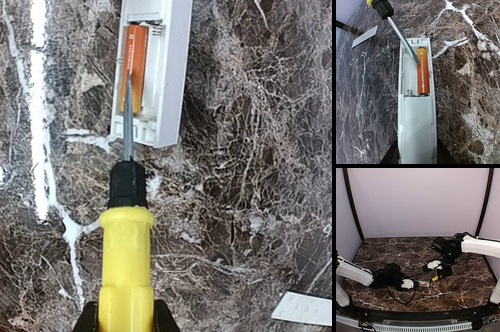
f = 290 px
### I want the one farther from the camera, the spot at (4, 128) or the flat white cover strip near (326, 310).
Options: the flat white cover strip near (326, 310) | the spot at (4, 128)
the flat white cover strip near (326, 310)

### Is the distance from the camera to the spot at (208, 297) greater than the distance to the yellow-handled screwdriver near (126, 275)?
Options: Yes | No
Yes

### How much distance separates the camera from the spot at (139, 210)?
Options: 0.176 metres | 0.091 metres | 0.047 metres
0.091 metres

### Which of the two, the spot at (57, 214) or the spot at (286, 307), is further from the camera?
Options: the spot at (286, 307) | the spot at (57, 214)
the spot at (286, 307)

### Which of these is closer to the viewer: the spot at (254, 324) or the spot at (15, 150)?
Options: the spot at (254, 324) | the spot at (15, 150)
the spot at (15, 150)

